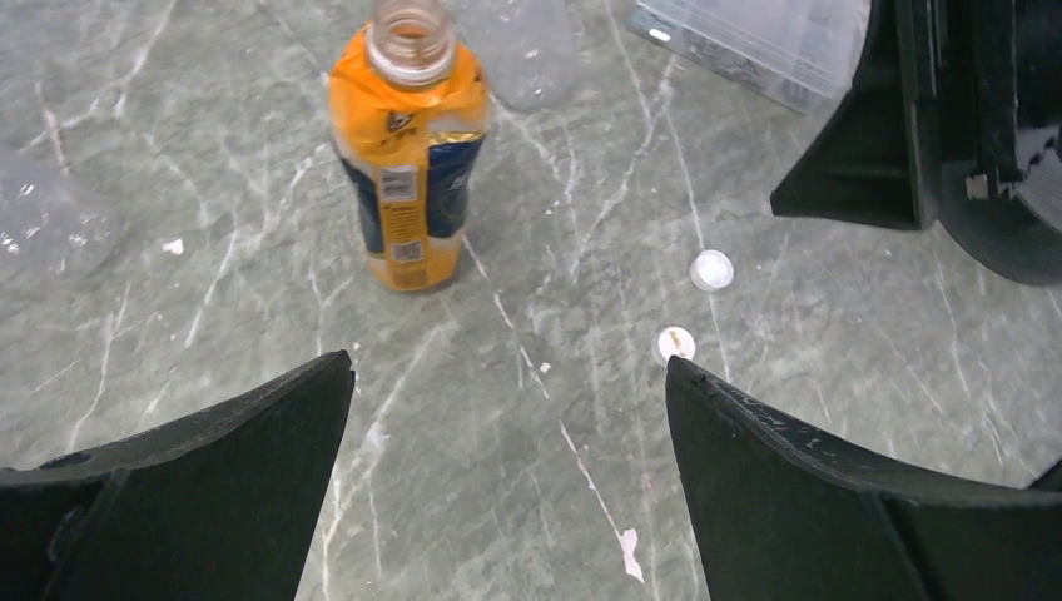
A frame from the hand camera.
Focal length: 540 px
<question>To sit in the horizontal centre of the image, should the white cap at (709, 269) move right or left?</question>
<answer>left</answer>
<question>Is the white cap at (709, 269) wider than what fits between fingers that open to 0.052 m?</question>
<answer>no</answer>
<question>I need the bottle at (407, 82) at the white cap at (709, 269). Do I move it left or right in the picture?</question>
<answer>right</answer>
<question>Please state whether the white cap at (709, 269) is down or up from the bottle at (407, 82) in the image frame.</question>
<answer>down</answer>
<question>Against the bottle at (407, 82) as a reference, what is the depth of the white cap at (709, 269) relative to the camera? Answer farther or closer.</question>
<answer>farther</answer>
